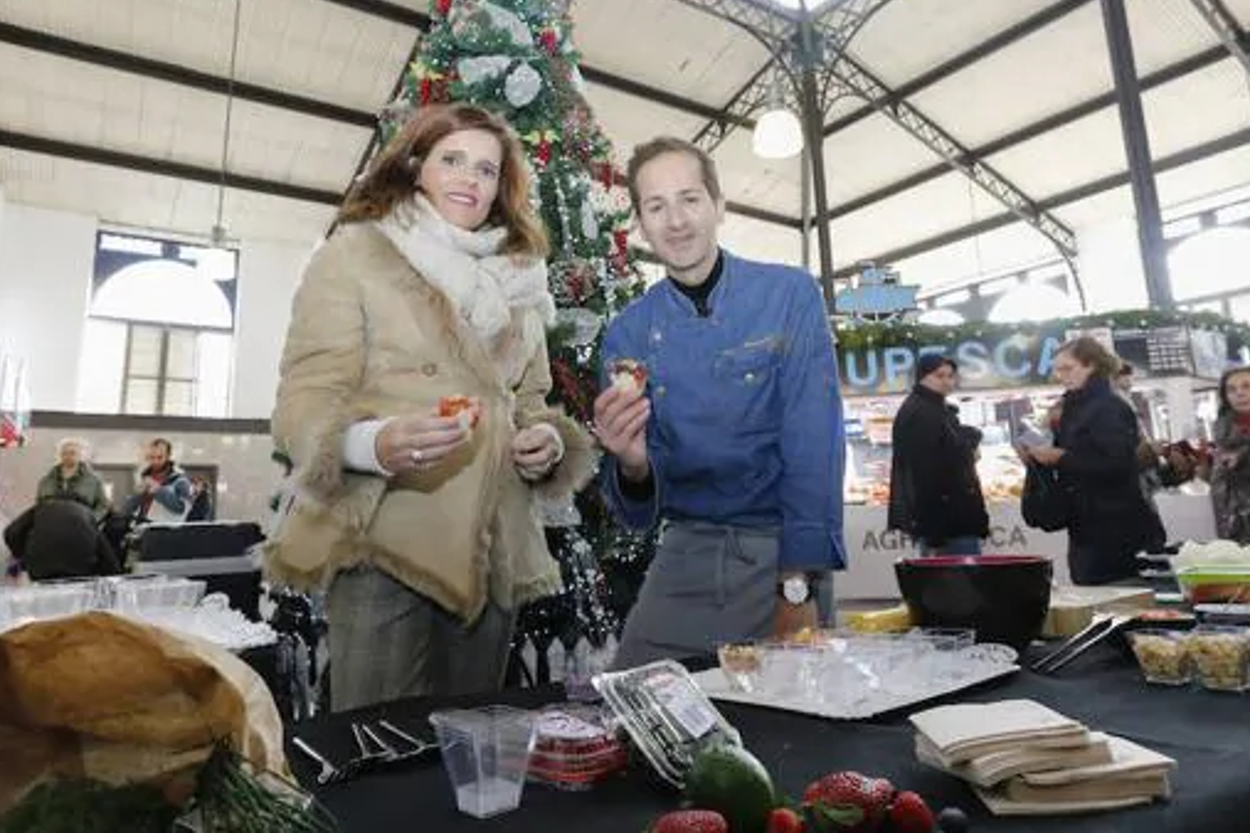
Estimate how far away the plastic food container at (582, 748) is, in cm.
69.8
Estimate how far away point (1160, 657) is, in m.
0.956
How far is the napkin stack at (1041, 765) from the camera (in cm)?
59.0
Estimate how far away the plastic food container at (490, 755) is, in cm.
65.3
